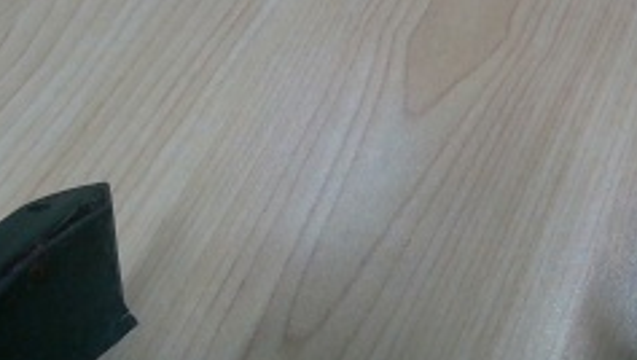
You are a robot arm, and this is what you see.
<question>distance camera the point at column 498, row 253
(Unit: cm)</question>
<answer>About 11.6 cm.</answer>
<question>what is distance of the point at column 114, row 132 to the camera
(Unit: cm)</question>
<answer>It's roughly 15.4 cm from the lens.</answer>
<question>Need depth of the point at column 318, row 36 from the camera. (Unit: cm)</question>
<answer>Roughly 15.8 cm.</answer>
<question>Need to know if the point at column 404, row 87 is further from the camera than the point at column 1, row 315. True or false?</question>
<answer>True</answer>
